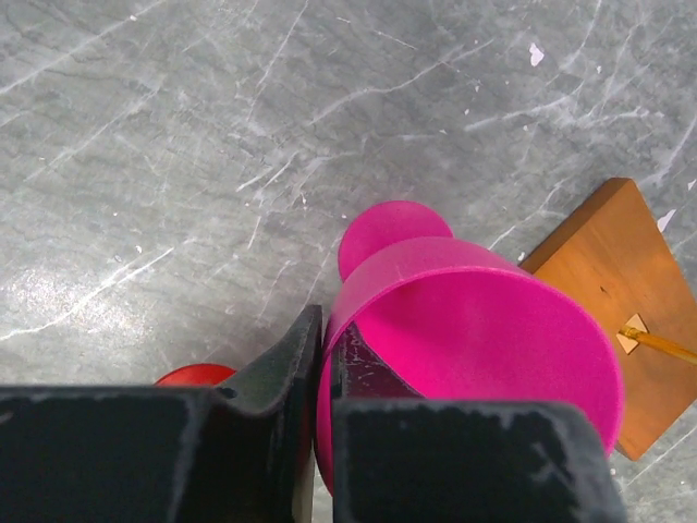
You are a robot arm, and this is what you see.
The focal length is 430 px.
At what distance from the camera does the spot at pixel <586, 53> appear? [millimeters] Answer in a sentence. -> The z-distance from the camera to the spot at pixel <586, 53> is 289 mm.
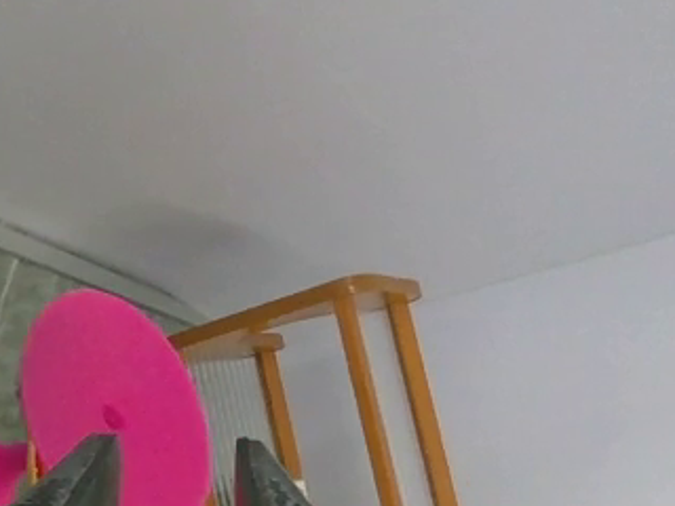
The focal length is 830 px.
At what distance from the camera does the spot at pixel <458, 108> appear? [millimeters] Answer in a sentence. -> The z-distance from the camera to the spot at pixel <458, 108> is 597 mm.
